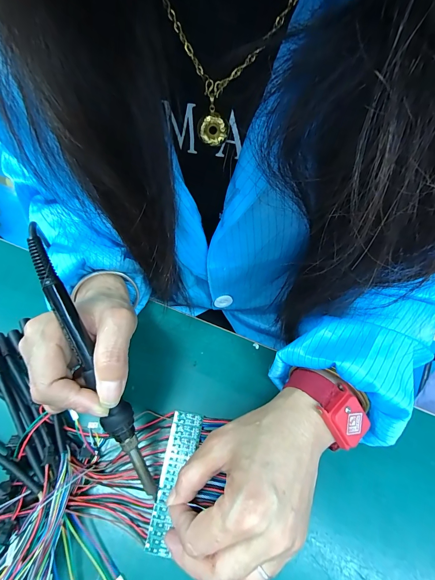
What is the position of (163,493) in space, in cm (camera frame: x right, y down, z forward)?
(-4.2, 15.9, 22.2)

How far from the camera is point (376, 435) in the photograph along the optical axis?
0.215m

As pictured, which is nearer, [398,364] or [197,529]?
[197,529]

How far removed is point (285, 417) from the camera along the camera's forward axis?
0.665 feet

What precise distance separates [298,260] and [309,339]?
63 millimetres

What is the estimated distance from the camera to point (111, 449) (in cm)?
24.6

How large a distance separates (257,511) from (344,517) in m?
0.102

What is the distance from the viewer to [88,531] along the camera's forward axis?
0.212 metres

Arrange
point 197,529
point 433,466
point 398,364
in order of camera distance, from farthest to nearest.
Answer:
point 433,466 > point 398,364 > point 197,529

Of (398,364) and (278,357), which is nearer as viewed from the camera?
(398,364)

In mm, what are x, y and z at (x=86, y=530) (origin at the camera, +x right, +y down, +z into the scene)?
(-98, 179, 211)

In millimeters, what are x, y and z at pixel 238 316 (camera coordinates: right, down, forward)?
(25, 31, 340)

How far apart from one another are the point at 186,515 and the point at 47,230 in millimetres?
310

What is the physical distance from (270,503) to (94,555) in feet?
0.471

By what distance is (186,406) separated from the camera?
258 mm

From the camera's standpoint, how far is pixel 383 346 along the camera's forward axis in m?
0.203

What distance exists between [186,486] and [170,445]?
41 mm

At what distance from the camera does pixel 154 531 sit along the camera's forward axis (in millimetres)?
212

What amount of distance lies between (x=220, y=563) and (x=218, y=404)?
0.350ft

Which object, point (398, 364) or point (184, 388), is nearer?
point (398, 364)

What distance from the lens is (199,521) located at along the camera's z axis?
0.175m

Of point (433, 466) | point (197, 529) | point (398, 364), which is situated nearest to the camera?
point (197, 529)

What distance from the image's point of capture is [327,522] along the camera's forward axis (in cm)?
21.5
